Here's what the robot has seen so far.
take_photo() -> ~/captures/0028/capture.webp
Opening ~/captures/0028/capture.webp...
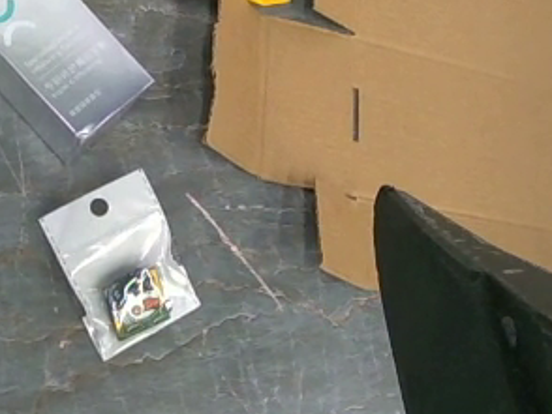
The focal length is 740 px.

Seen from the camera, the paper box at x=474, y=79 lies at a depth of 43.5 centimetres.
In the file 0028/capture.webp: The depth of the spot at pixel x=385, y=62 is 40.9 centimetres.
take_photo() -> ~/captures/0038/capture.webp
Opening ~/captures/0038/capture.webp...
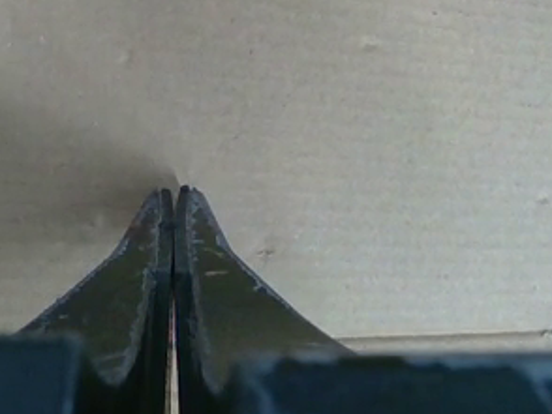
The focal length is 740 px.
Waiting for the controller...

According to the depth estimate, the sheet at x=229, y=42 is 15.1 centimetres from the camera.
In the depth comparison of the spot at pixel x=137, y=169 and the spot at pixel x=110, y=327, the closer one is the spot at pixel x=110, y=327.
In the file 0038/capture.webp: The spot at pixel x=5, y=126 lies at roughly 13.8 centimetres from the camera.
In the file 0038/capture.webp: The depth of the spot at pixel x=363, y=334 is 18.2 centimetres.
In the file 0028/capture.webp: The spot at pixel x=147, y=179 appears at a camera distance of 33.6 centimetres.
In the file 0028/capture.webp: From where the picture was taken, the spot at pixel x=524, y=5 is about 46.6 centimetres away.
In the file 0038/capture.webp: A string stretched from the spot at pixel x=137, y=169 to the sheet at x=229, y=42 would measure 3.3 centimetres.
